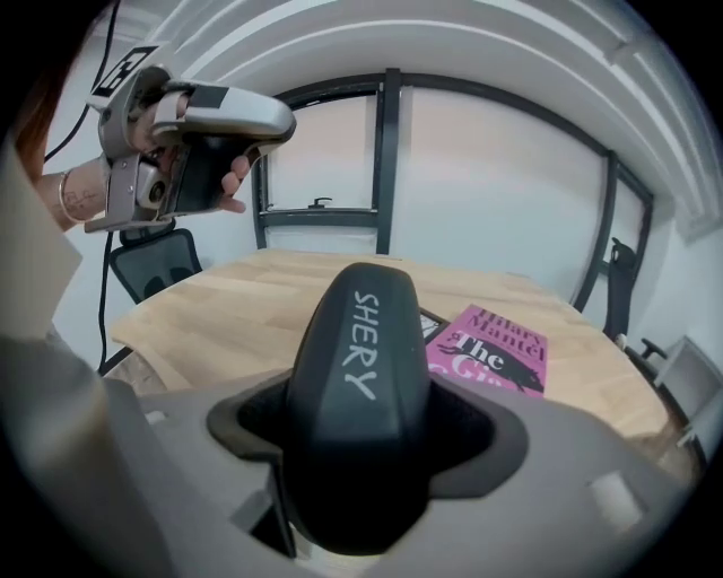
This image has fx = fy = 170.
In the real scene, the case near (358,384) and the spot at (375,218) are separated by 99 cm, point to point.
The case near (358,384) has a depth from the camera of 7 cm.
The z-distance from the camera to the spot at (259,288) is 41 cm.
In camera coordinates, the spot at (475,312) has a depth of 29 cm.
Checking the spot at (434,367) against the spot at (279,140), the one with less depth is the spot at (279,140).
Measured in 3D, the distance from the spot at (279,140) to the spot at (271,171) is 128 cm.
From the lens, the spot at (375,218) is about 95 cm away.
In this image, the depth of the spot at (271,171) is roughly 98 cm.
